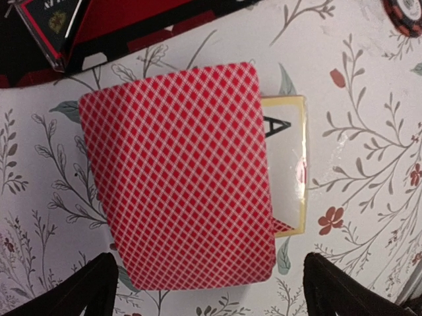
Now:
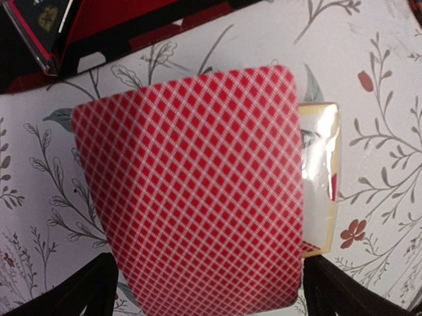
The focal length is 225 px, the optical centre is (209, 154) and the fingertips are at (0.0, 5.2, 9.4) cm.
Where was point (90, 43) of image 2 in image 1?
[94, 45]
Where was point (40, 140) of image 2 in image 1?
[46, 129]
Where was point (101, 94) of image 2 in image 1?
[102, 88]
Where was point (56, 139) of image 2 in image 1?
[61, 128]
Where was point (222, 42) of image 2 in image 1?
[206, 45]
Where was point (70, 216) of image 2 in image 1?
[70, 199]
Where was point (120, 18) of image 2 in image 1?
[120, 23]
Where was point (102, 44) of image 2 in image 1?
[104, 46]
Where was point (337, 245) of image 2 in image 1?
[316, 231]
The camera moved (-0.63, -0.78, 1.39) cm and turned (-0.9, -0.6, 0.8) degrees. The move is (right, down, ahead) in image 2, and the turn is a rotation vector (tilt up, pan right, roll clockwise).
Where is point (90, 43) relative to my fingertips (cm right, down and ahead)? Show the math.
Match in image 1: (94, 45)
Lens distortion: too large to triangulate
Depth by eye ~ 8.2 cm
Right of the camera ~ -5.3 cm
Down from the camera ~ -4.9 cm
From the fingertips = (right, down, depth) - fingertips = (-5.3, -4.9, 8.2) - (0.0, 5.2, 9.4) = (-5.3, -10.1, -1.2) cm
Is that point where the fingertips would close? no
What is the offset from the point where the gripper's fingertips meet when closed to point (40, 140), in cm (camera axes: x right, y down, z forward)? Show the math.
Match in image 1: (46, 129)
Lens distortion: too large to triangulate
Depth by eye ~ 9.5 cm
Right of the camera ~ -8.9 cm
Down from the camera ~ -0.8 cm
From the fingertips = (right, down, depth) - fingertips = (-8.9, -0.8, 9.5) - (0.0, 5.2, 9.4) = (-8.9, -6.0, 0.1) cm
Is that point where the fingertips would close? no
